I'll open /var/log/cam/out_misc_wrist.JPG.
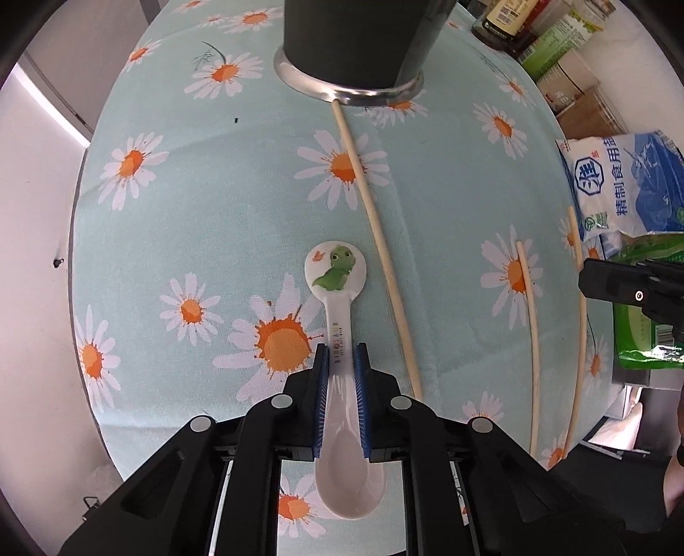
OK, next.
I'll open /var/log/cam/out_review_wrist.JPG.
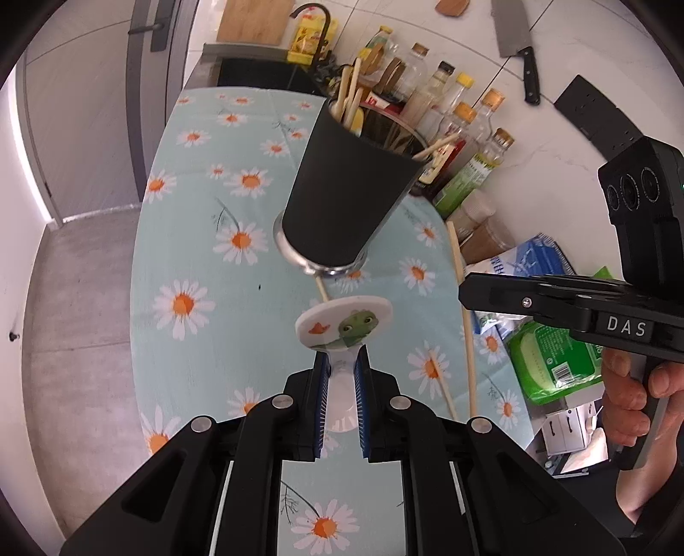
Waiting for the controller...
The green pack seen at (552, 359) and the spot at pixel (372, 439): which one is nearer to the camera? the spot at pixel (372, 439)
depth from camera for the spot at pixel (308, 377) 9.8 centimeters
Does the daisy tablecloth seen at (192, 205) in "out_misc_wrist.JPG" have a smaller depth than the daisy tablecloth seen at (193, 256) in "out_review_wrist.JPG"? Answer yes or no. yes
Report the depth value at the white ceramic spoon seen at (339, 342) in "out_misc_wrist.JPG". 12.9 centimeters
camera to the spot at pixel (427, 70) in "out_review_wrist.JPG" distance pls 41.6 centimeters
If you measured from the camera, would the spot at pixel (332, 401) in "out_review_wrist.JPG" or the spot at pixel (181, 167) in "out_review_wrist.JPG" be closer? the spot at pixel (332, 401) in "out_review_wrist.JPG"
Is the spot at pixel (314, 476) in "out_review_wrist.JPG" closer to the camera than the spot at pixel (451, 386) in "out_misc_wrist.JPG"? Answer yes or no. no
